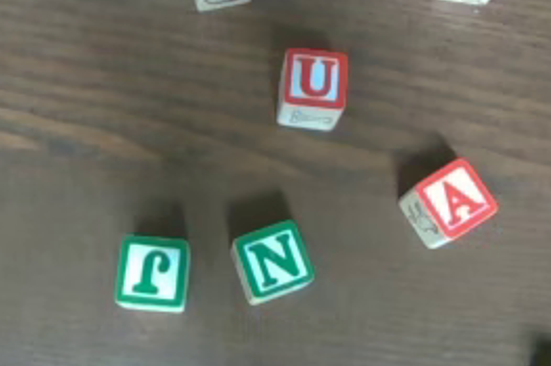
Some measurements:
1. Relative to the green-lettered cube seen at x=147, y=289, is the red-faced cube seen at x=447, y=206 on the left or the right in the image?
right
2. Is the green-lettered cube seen at x=147, y=289 narrow enough to fit between fingers with a 1 centimeter opening? Yes or no?
no
3. is the red-faced cube seen at x=447, y=206 less than 9 centimeters across
Yes or no?
yes
4. To bring the green-lettered cube seen at x=147, y=289 over to the red-faced cube seen at x=447, y=206, does the robot need to move it down or up in the image?
up
